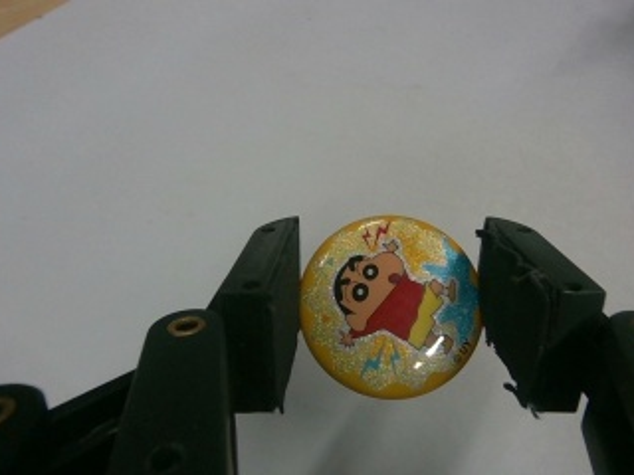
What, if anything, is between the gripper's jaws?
A round cartoon badge
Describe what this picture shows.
A black two-jaw gripper holds a round, glittery badge showing a cartoon child in a red top and yellow shorts, above a plain pale surface.
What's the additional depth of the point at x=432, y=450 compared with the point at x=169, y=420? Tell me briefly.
Estimated 8.8 cm.
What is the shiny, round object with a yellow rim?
It is a round badge with a cartoon character printed on it.
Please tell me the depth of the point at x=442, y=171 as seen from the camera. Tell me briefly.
20.4 cm or so.
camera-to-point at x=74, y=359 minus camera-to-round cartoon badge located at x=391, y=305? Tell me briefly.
Something like 8.3 cm.
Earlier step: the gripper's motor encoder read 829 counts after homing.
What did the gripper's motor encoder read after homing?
The encoder read 829 counts after homing.
